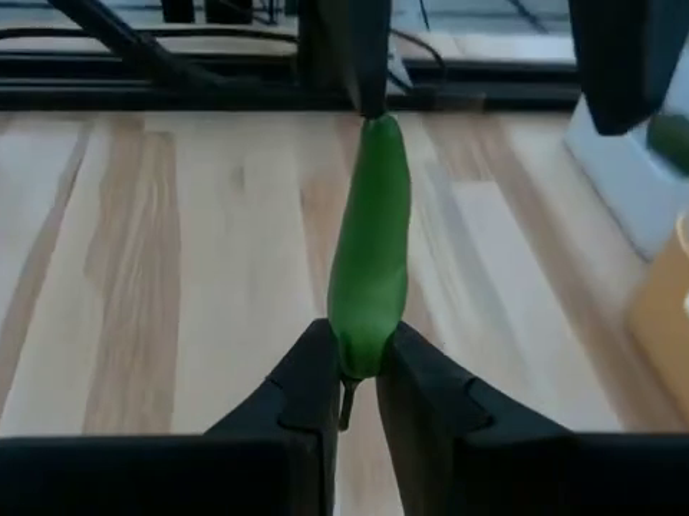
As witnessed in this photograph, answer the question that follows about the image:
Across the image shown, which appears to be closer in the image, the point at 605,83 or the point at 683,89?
the point at 605,83

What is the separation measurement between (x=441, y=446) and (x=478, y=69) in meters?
0.52

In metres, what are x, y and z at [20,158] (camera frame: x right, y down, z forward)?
(-0.270, -0.083, 0.367)

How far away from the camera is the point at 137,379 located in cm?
26.1

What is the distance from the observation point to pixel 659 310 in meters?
0.30

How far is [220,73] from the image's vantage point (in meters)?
0.46

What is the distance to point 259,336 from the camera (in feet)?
0.95

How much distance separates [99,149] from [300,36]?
20.7cm

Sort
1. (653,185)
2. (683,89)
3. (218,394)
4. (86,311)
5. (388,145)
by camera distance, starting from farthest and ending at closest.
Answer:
(683,89) → (653,185) → (86,311) → (218,394) → (388,145)

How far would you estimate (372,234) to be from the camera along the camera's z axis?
0.287 feet

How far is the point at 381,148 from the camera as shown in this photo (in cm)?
8.3

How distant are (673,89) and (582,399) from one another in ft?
1.15

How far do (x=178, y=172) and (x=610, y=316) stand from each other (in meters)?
0.35

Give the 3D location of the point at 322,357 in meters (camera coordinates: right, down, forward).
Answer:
(-0.004, 0.018, 0.083)

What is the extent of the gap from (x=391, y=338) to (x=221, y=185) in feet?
1.03

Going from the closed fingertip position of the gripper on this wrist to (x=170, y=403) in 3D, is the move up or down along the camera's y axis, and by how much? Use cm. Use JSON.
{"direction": "down", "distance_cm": 6.3}

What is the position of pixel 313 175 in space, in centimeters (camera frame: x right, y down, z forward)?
(-2.7, -7.1, 39.9)

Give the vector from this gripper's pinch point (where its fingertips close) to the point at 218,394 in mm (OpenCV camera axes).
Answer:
(-75, 60, 153)

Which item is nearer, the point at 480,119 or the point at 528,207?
the point at 528,207

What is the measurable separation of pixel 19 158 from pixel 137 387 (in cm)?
24.4

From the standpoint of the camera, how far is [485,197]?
1.337 feet

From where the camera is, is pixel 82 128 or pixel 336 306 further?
pixel 82 128

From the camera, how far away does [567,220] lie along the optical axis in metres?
0.40

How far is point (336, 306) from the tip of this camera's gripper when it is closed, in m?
0.02

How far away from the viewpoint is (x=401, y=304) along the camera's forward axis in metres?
0.10

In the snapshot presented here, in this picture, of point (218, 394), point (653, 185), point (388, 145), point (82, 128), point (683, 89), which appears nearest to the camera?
point (388, 145)

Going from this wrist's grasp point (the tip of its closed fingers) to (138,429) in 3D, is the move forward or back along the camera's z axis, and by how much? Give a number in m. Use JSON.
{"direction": "forward", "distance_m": 0.134}
